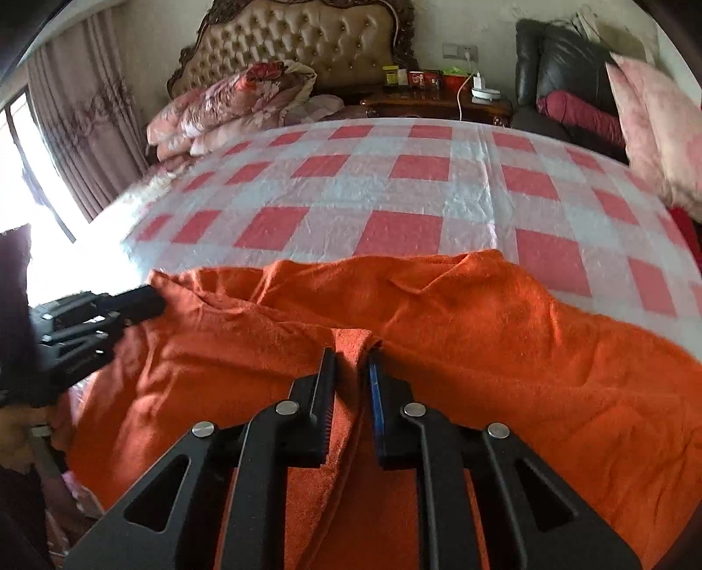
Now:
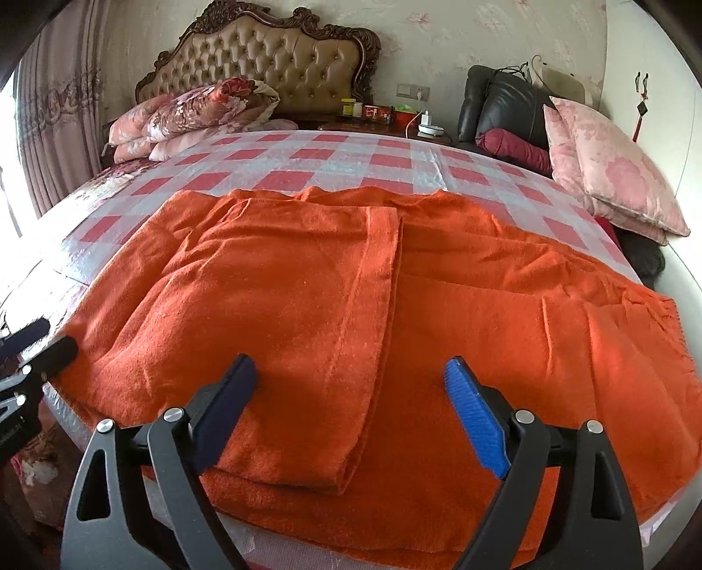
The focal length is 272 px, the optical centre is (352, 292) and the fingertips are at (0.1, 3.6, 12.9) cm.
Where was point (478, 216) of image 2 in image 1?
[528, 305]
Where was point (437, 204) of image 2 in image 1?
[464, 284]
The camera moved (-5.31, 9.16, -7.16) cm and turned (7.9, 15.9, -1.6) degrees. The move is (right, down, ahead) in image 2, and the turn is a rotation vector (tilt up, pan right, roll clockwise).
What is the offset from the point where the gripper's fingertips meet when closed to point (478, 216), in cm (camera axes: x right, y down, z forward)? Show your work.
In image 1: (528, 305)
Lens distortion: too large to triangulate
Estimated depth ≈ 20.1 cm
Right of the camera ≈ 10.3 cm
Down from the camera ≈ -6.3 cm
From the fingertips = (right, down, depth) − fingertips = (10.3, -6.3, 20.1) − (0.1, 3.6, 12.9) = (10.2, -9.9, 7.2) cm
Between the fingers? no
